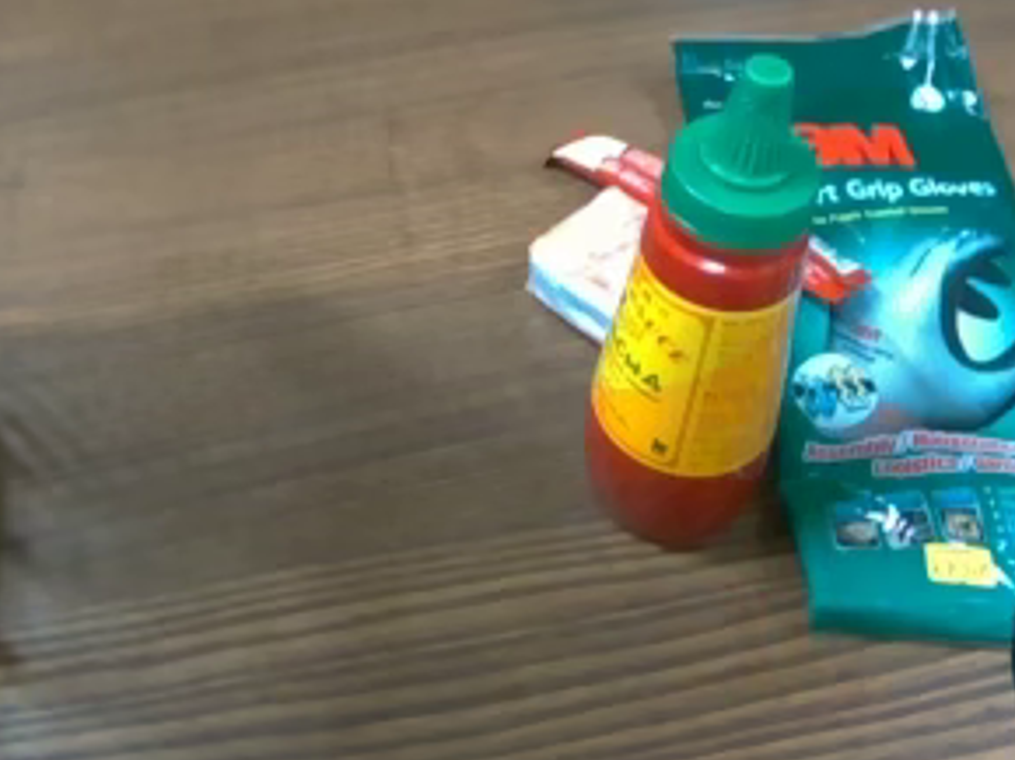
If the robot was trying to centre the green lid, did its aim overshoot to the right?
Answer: no
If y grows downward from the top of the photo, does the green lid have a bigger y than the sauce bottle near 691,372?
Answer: no
